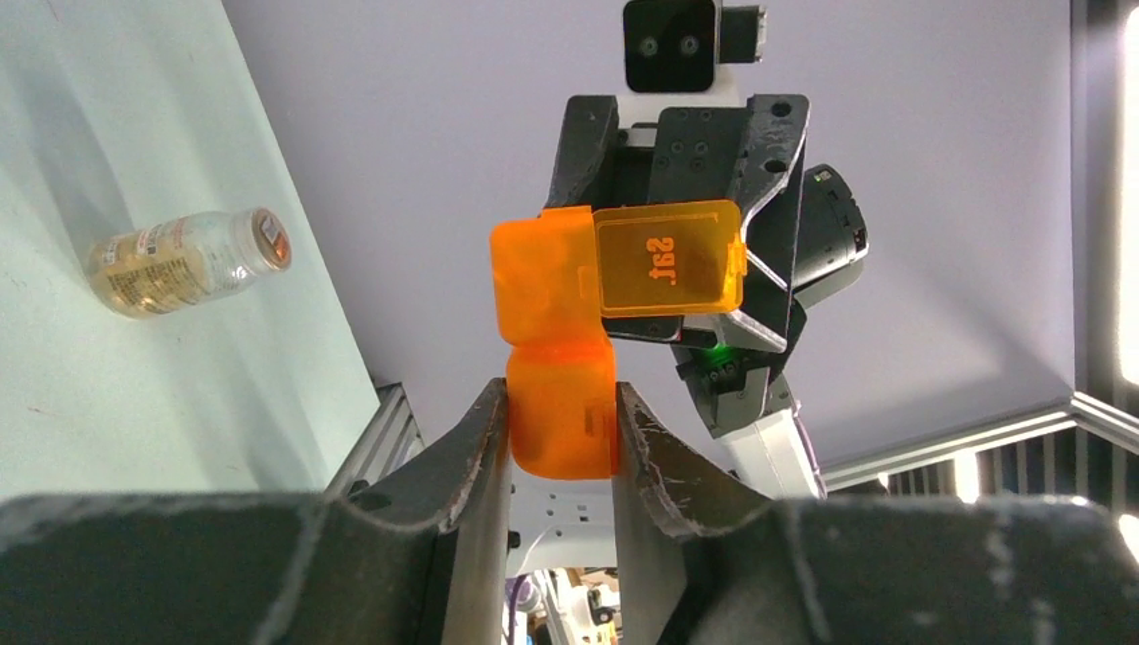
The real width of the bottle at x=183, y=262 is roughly 4.8 cm.
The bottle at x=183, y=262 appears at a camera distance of 32.1 cm.
